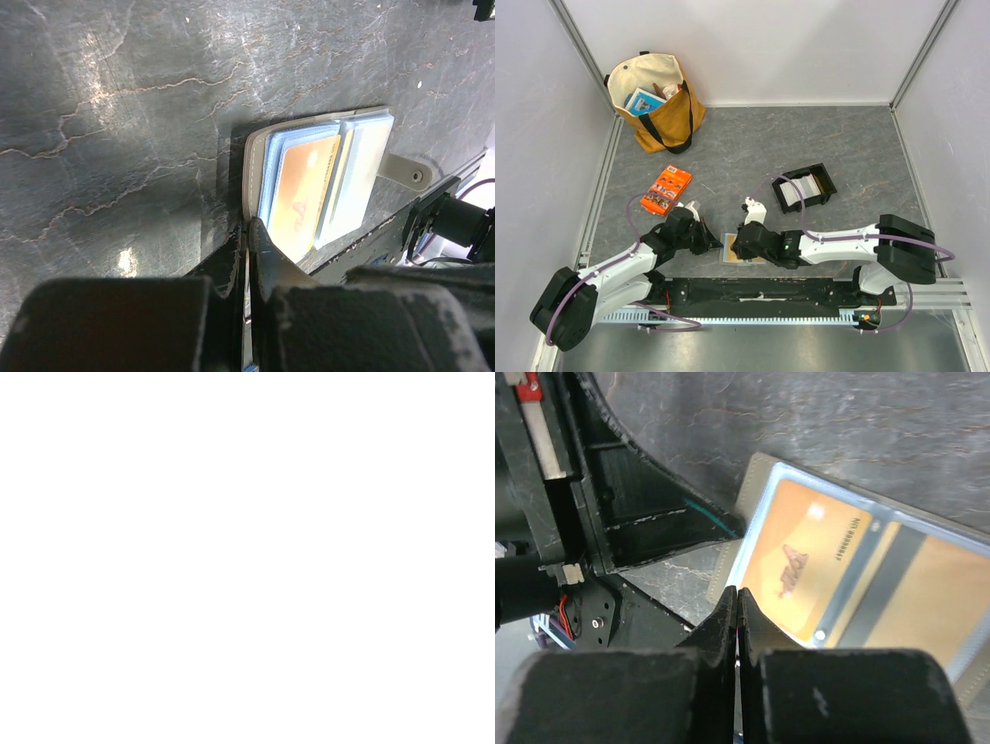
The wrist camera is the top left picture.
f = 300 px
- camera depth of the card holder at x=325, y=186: 19 centimetres
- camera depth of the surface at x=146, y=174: 11 centimetres
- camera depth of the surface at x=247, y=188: 15 centimetres
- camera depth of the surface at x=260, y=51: 13 centimetres
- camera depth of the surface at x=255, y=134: 14 centimetres
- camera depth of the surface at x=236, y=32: 12 centimetres
